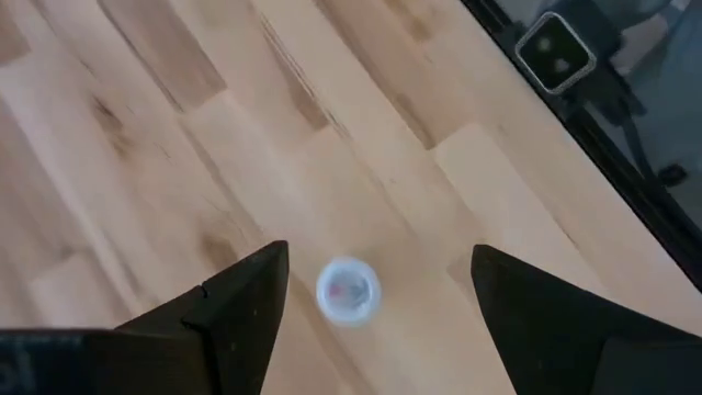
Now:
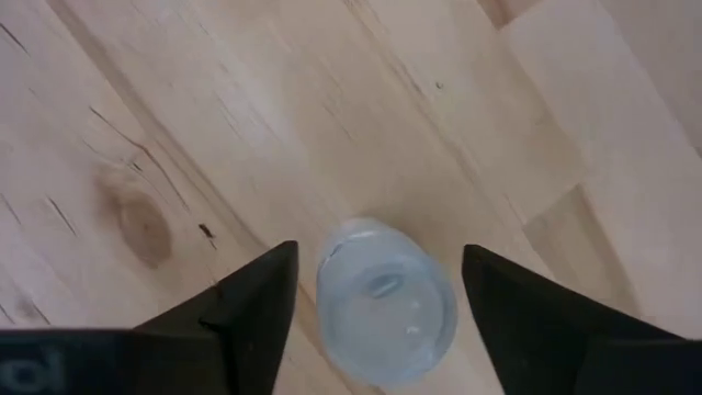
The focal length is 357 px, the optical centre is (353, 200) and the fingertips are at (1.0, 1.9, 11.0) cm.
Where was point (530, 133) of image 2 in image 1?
[447, 208]
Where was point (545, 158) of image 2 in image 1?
[458, 223]
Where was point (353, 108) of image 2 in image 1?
[343, 193]
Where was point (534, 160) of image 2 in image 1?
[451, 224]
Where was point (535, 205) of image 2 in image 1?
[454, 251]
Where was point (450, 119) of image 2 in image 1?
[399, 199]
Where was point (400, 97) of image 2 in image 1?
[369, 187]
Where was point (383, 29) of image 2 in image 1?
[361, 150]
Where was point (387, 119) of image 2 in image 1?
[362, 199]
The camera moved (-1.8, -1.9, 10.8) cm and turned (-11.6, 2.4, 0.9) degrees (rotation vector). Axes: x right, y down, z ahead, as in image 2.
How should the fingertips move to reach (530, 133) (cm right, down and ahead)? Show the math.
Match in image 1: (447, 208)
Lens distortion: small
With the camera's turn undone = (447, 208) rotated by (11.6, -2.4, -0.9) degrees = (432, 134)
Disparity in x = 432 − 530 = -98 px
Pixels from centre = 432 − 353 = 79 px
Depth = (focal length × move right − pixels from centre × move ahead) / disparity = (357 × (-1.8) − 79 × 10.8) / (-98) = (-642.6 − 853.2) / (-98) = -1495.8 / (-98) = 15.3 cm
Right of the camera = (x − centre x) × depth / focal length = (530 − 353) × 15.3 / 357 = 7.6 cm
Down from the camera = (y − centre y) × depth / focal length = (133 − 200) × 15.3 / 357 = -2.9 cm
Offset = (right, down, depth) − fingertips = (7.6, -2.9, 15.3) − (1.0, 1.9, 11.0) = (6.6, -4.8, 4.3) cm
If I closed now, would that point be between the fingertips? no
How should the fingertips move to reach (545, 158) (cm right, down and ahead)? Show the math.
Match in image 1: (458, 223)
Lens distortion: small
With the camera's turn undone = (458, 223) rotated by (11.6, -2.4, -0.9) degrees = (442, 149)
Disparity in x = 442 − 545 = -103 px
Pixels from centre = 442 − 353 = 89 px
Depth = (focal length × move right − pixels from centre × move ahead) / disparity = (357 × (-1.8) − 89 × 10.8) / (-103) = (-642.6 − 961.2) / (-103) = -1603.8 / (-103) = 15.6 cm
Right of the camera = (x − centre x) × depth / focal length = (545 − 353) × 15.6 / 357 = 8.4 cm
Down from the camera = (y − centre y) × depth / focal length = (158 − 200) × 15.6 / 357 = -1.8 cm
Offset = (right, down, depth) − fingertips = (8.4, -1.8, 15.6) − (1.0, 1.9, 11.0) = (7.4, -3.7, 4.6) cm
If I closed now, would that point be between the fingertips? no
